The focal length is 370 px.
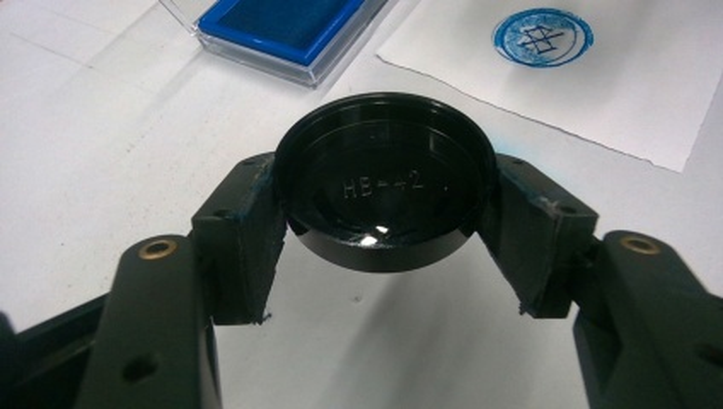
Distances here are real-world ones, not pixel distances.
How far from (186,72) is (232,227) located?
0.190m

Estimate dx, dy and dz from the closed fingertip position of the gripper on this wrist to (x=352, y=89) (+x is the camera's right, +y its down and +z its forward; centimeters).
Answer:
(-1.0, -5.5, 8.2)

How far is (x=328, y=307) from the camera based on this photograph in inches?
5.48

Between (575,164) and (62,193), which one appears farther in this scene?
(62,193)

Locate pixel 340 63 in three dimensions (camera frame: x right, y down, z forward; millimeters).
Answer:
(-12, -76, 200)

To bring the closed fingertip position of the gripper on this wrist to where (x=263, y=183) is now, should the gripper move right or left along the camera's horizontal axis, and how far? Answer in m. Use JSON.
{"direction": "left", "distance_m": 0.026}

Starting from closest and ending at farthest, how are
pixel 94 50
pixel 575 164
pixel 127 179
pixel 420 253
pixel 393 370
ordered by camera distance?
pixel 420 253 < pixel 393 370 < pixel 575 164 < pixel 127 179 < pixel 94 50

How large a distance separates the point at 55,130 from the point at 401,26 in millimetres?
209

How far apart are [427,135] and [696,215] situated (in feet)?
0.371

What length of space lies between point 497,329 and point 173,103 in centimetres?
20.1

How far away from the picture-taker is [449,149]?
92 mm

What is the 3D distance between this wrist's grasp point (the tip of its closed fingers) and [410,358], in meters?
0.061

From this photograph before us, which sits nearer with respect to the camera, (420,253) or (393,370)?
(420,253)

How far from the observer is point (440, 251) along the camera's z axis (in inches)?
2.92

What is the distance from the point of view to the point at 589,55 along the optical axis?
174 mm

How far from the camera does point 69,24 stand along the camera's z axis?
0.879 ft

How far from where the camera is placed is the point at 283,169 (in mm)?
87

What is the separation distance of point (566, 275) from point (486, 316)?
0.227 feet

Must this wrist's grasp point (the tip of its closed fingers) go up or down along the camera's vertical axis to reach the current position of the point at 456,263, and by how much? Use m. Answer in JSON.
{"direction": "down", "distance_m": 0.027}

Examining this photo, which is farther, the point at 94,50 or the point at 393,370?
the point at 94,50

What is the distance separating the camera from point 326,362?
13.0cm

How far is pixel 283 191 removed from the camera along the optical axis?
0.086 metres

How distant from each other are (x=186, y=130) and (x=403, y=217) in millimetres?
158

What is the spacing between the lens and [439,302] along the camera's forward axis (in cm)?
13.4

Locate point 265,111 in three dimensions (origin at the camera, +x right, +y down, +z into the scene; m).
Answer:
(-0.050, -0.049, 0.193)

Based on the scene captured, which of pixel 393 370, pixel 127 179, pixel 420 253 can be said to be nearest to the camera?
pixel 420 253

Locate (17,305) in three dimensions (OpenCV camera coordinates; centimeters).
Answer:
(-15.1, 4.4, 16.2)
